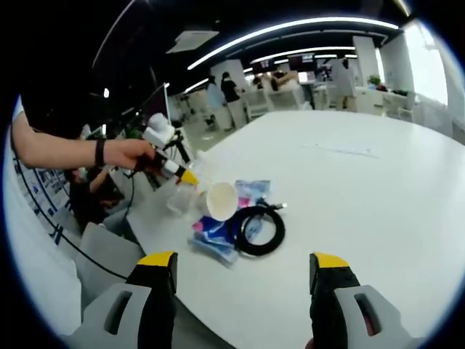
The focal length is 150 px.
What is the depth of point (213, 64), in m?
3.896
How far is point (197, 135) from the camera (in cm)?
425.3
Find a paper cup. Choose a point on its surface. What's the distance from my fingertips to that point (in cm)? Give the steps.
Where the fingertips would meet: at (251, 244), depth ≈ 12.8 cm
Paper cup: at (219, 201), depth ≈ 27.6 cm
Ahead = object depth − fingertip depth = 27.6 − 12.8 = 14.8 cm
Right of the fingertips ≈ -4.7 cm
Down from the fingertips ≈ -1.9 cm
Distance = √(ahead² + right² + down²) = √(14.8² + (-4.7)² + (-1.9)²) = 15.6 cm
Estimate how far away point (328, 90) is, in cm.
217.7
